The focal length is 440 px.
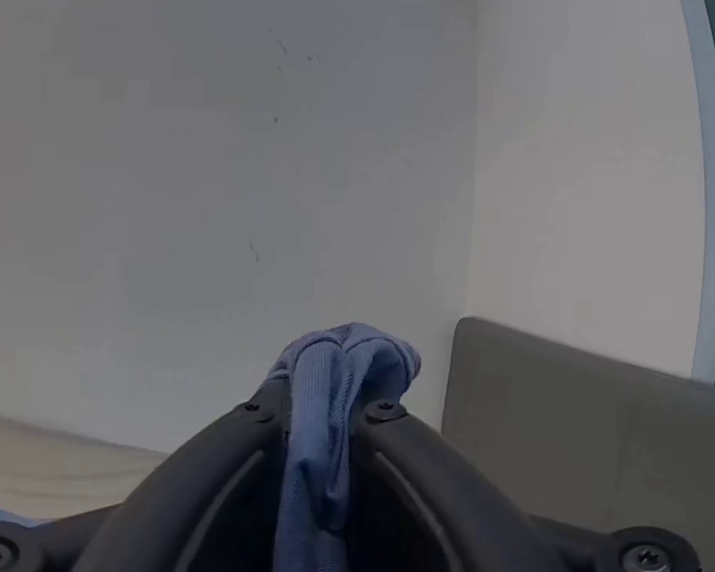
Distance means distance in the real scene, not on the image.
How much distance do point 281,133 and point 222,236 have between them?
1.144ft

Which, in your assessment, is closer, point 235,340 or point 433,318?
point 235,340

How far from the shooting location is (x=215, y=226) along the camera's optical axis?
1.195 m

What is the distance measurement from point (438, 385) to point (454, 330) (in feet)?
0.629

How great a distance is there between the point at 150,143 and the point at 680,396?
4.538 feet

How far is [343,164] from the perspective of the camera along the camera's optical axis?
1.274 meters

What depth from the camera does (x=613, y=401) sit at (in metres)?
0.737

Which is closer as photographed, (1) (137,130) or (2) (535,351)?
(2) (535,351)

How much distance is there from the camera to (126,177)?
3.638 ft

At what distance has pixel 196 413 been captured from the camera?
123.7 centimetres

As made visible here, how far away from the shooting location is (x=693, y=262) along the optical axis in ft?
2.089

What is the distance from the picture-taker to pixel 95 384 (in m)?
1.146

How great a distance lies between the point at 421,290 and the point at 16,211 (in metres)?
1.279

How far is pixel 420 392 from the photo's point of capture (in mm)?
1420

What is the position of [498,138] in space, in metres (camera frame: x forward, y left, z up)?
(1.258, -0.444, 0.441)

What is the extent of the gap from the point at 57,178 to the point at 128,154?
0.236 metres

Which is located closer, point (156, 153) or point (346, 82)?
point (156, 153)

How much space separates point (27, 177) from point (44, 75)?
1.064 feet

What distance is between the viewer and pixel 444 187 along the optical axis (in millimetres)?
1368

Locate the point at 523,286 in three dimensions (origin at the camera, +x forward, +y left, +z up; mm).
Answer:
(1139, -449, -11)

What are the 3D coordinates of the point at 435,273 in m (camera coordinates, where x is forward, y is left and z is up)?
(1.389, -0.247, 0.036)
